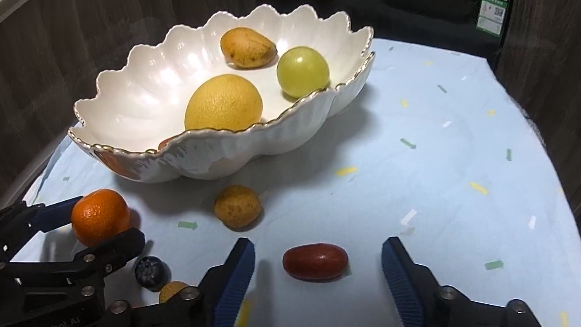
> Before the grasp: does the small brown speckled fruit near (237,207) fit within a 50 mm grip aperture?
Yes.
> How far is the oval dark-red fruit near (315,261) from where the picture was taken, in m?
0.120
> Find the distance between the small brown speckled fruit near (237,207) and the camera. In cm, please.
14.0
